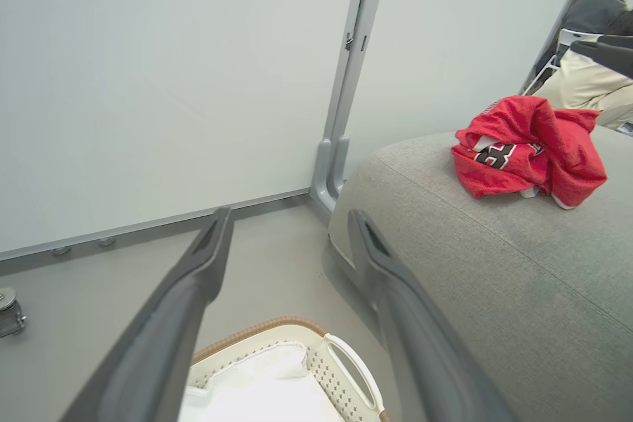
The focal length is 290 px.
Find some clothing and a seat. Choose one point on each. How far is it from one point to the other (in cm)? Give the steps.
Clothing: pixel (528, 147), depth ≈ 39.8 cm
Seat: pixel (492, 282), depth ≈ 38.5 cm
Gap in the image plane ≈ 20.1 cm
Depth gap = 39.8 − 38.5 = 1.3 cm
Distance = √(gap in the image plane² + depth gap²) = √(20.1² + 1.3²) = 20.1 cm
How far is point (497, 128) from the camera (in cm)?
40.6
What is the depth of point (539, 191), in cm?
43.2
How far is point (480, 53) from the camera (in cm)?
91.9
